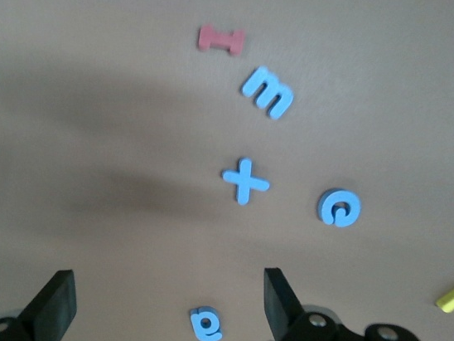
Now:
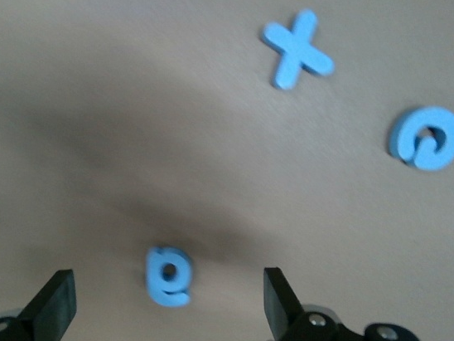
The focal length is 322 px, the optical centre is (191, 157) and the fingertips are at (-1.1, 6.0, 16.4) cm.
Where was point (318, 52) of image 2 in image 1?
[258, 180]
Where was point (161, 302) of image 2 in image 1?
out of view
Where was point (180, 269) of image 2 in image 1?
[212, 319]
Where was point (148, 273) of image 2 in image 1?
[194, 326]
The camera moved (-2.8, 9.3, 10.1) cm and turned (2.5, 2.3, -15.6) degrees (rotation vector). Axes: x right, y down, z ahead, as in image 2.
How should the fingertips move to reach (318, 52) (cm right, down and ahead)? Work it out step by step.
Match in image 1: (258, 180)
Lens distortion: small
Corrected for the turn = (258, 180) rotated by (-2.5, -2.3, 15.6) degrees = (235, 209)
Parallax in y = 209 - 52 = 157 px
Pixels from centre = 209 - 157 = 52 px
Depth = (focal length × move down - pixels from centre × move ahead) / parallax = (322 × 9.3 - 52 × 10.1) / 157 = (2994.6 - 525.2) / 157 = 2469.4 / 157 = 15.7 cm
Right of the camera = (x - centre x) × depth / focal length = (318 - 191) × 15.7 / 322 = 6.2 cm
Down from the camera = (y - centre y) × depth / focal length = (52 - 157) × 15.7 / 322 = -5.1 cm
From the fingertips = (right, down, depth) - fingertips = (6.2, -5.1, 15.7) - (-1.1, 6.0, 16.4) = (7.3, -11.1, -0.7) cm
Between the fingers? no
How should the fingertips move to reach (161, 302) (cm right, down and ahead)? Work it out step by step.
Match in image 1: out of view, so can't triangulate
Estimated depth ≈ 17.9 cm
Right of the camera = (x - centre x) × depth / focal length = (161 - 191) × 17.9 / 322 = -1.7 cm
Down from the camera = (y - centre y) × depth / focal length = (302 - 157) × 17.9 / 322 = 8.1 cm
From the fingertips = (right, down, depth) - fingertips = (-1.7, 8.1, 17.9) - (-1.1, 6.0, 16.4) = (-0.6, 2.1, 1.5) cm
Between the fingers? no
